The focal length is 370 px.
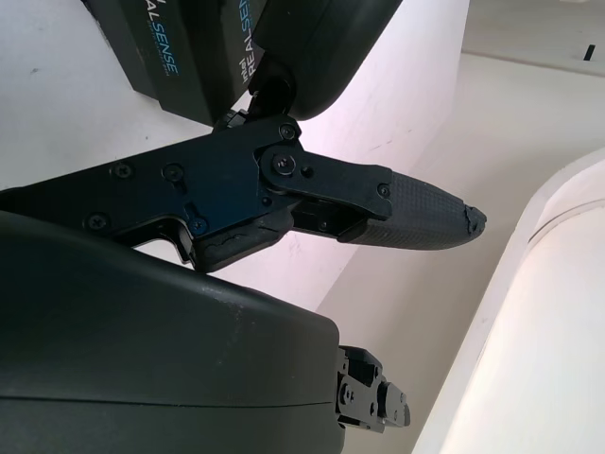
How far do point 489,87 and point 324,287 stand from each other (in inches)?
41.13

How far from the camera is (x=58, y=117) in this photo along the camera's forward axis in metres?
0.211

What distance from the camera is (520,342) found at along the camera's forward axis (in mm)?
727

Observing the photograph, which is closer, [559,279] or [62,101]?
[62,101]

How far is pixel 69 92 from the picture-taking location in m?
0.210

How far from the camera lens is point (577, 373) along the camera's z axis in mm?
679

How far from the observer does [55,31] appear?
0.635ft

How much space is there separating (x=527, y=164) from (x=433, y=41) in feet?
2.062

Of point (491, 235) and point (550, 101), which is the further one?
point (550, 101)

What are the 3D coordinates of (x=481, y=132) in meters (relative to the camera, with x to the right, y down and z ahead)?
(0.539, -0.300, 1.164)

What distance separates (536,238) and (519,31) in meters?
1.023

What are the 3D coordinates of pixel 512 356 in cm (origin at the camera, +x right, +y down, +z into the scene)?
(39.2, 24.8, 71.4)

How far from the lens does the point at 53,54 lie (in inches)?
7.74

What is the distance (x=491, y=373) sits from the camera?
70.1 centimetres

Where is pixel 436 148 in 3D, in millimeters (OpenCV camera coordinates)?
(393, -247, 1158)

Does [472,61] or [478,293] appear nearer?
[478,293]

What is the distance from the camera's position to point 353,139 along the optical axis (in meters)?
0.521

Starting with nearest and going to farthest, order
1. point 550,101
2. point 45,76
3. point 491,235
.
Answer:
point 45,76 < point 491,235 < point 550,101

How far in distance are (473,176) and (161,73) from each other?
3.414 ft

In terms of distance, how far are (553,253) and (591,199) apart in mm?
189

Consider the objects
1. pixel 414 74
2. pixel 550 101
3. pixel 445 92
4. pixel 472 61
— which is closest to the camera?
pixel 414 74

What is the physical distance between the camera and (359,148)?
1.811ft

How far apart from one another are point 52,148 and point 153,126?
0.067 metres
